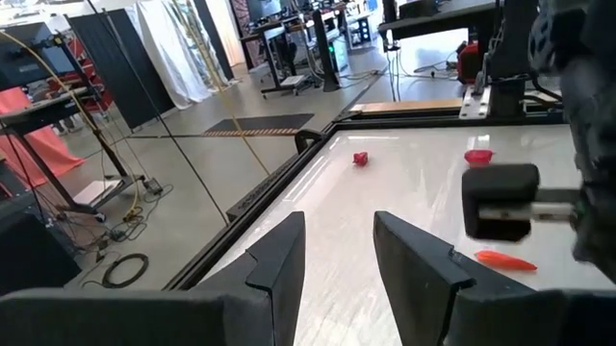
How far does the hand need to go straight ahead to be even with the carrot located at column 493, row 259? Use centimetres. Return JSON.
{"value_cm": 20.0}
Does the carrot located at column 493, row 259 lie on the left-hand or right-hand side of the gripper? Return JSON.
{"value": "right"}
Point the gripper at the carrot located at column 493, row 259: going by the camera picture, up or down? Return JSON.
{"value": "down"}
